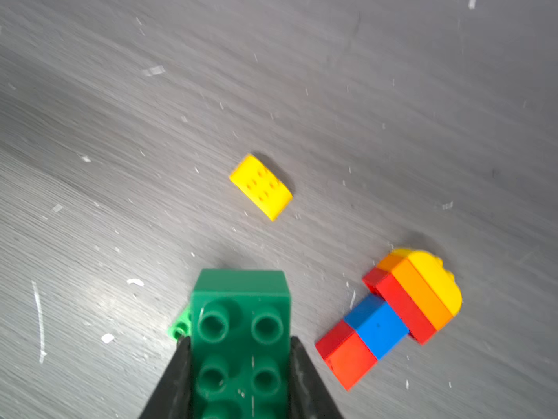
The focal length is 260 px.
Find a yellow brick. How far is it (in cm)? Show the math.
Pixel: (252, 178)
Opposite edges: (240, 165), (284, 208)
Apparent size = sqrt((284 - 240)^2 + (208 - 165)^2) = 62 px
Real size ≈ 6.0 cm
Depth = focal length * real size / apparent size = 260 * 6.0 / 62 = 25.2 cm
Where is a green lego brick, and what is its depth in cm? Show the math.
Pixel: (239, 300)
Opposite edges: (192, 351), (289, 351)
Apparent size = 289 - 192 = 97 px
Real size ≈ 3.0 cm
Depth = focal length * real size / apparent size = 260 * 3.0 / 97 = 8.0 cm
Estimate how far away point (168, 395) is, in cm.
6.8
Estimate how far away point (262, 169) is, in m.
0.26
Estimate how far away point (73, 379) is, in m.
0.27
